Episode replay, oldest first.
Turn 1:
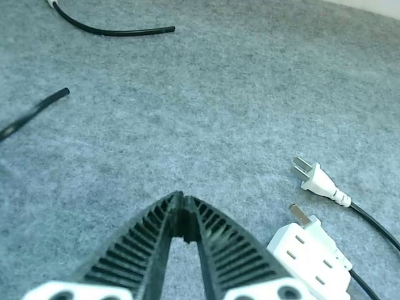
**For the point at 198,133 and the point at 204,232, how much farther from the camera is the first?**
13.2 cm

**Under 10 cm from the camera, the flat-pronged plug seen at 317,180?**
no

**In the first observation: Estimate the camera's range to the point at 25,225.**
16.7 cm

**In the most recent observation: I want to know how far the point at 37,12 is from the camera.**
26.9 cm

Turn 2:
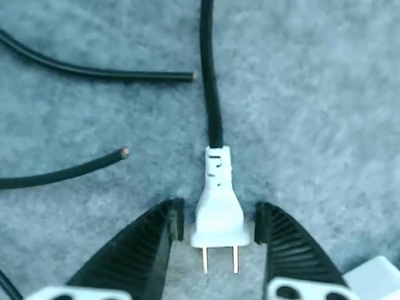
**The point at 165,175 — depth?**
11.4 cm

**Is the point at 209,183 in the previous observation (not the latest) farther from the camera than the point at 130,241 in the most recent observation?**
yes

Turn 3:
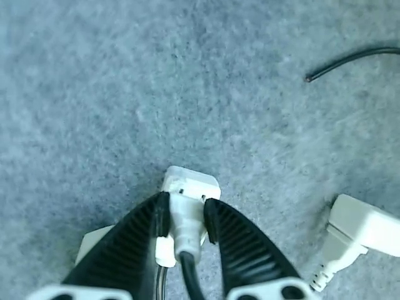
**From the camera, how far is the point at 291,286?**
7.7 cm

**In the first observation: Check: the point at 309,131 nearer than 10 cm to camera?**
no

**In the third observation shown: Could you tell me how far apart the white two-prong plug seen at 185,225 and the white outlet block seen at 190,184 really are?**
2.4 cm

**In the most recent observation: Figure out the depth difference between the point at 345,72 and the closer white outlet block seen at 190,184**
3.0 cm

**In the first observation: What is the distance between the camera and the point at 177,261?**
17.6 cm

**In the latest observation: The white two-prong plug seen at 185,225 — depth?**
11.5 cm

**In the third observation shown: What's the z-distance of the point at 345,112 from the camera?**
16.9 cm

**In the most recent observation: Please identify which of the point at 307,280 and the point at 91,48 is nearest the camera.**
the point at 91,48

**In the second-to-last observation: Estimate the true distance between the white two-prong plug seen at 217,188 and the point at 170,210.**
2.1 cm

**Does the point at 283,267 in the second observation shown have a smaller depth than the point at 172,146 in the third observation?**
yes

